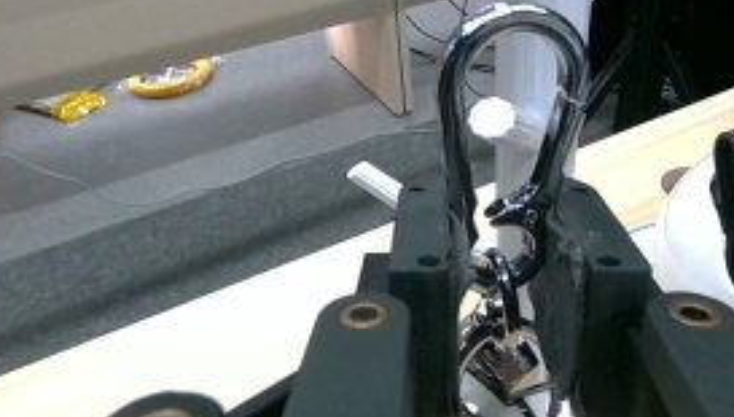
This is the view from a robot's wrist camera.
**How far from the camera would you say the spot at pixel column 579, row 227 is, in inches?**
3.4 in

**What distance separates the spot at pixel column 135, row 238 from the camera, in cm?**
146.6 cm

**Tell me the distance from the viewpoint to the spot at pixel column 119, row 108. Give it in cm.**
199.8 cm

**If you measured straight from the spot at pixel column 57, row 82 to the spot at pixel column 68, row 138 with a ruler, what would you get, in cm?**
56.9 cm

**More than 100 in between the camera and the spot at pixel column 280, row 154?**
no

